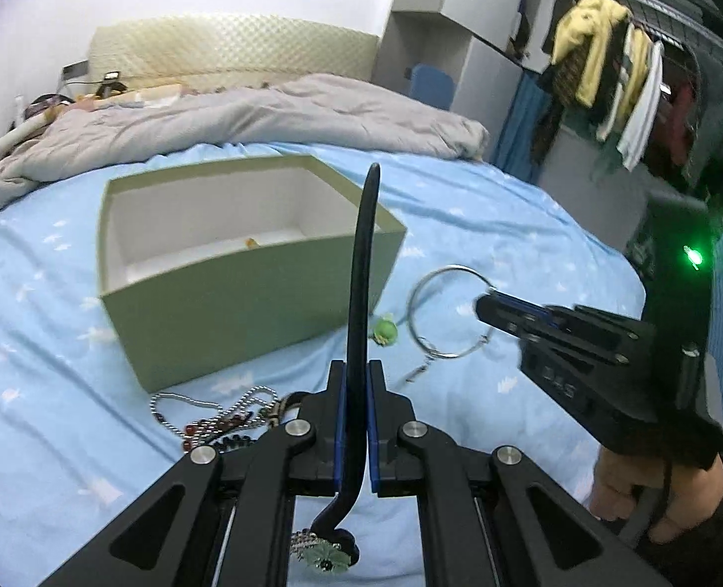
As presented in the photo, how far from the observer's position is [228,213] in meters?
0.322

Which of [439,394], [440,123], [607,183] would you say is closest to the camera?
[439,394]

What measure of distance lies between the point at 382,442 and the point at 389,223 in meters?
0.224

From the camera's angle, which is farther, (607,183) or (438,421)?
(607,183)

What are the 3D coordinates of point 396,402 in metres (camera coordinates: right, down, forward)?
(0.011, 0.034, 0.090)

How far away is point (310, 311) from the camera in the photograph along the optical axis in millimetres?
249

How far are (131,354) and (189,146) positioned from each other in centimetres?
58.7

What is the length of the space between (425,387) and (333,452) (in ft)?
0.666

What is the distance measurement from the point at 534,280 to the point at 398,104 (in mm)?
908

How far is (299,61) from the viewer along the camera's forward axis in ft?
4.459

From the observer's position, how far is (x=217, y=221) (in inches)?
12.52

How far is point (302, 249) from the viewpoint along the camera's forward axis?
8.01 inches

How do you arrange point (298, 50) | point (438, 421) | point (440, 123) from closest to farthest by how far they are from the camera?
point (438, 421)
point (440, 123)
point (298, 50)

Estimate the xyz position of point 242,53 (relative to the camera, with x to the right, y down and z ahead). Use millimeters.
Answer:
(-632, -1289, 1176)

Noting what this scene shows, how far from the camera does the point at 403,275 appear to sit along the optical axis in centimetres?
37.8

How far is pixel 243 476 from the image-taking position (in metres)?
0.062

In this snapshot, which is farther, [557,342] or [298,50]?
[298,50]

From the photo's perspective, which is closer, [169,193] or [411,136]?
[169,193]

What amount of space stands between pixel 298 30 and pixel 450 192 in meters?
1.469

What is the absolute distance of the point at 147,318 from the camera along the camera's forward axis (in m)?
0.150

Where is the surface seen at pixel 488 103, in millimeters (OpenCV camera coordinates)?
(945, -1387, 1792)

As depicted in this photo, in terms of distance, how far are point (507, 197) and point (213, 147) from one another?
78.5cm

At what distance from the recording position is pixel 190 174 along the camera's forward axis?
0.260 metres
